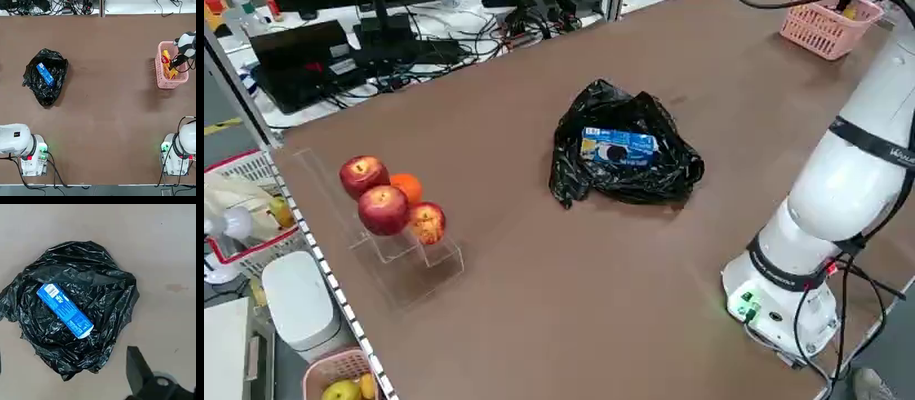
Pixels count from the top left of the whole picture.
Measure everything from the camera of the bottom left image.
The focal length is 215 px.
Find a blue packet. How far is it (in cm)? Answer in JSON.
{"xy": [64, 311], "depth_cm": 58.3}
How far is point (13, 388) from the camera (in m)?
0.696
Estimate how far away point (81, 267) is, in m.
0.584
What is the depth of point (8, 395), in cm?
70.1
